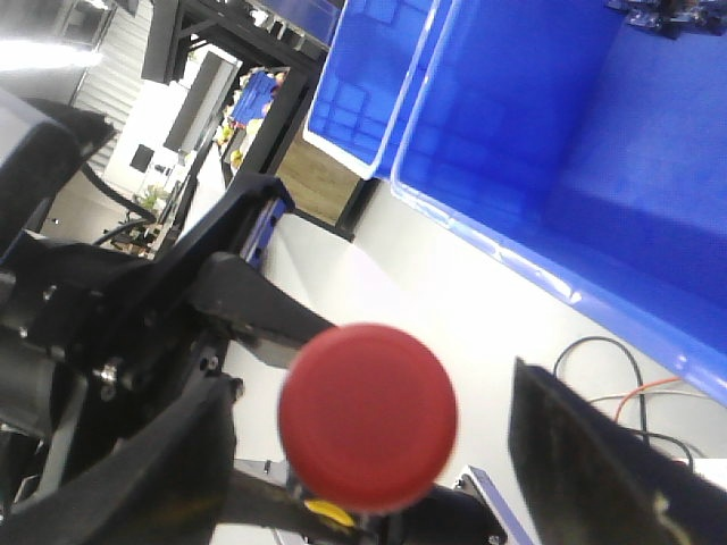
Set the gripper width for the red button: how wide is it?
3.6 centimeters

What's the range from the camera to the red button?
11.4 centimeters

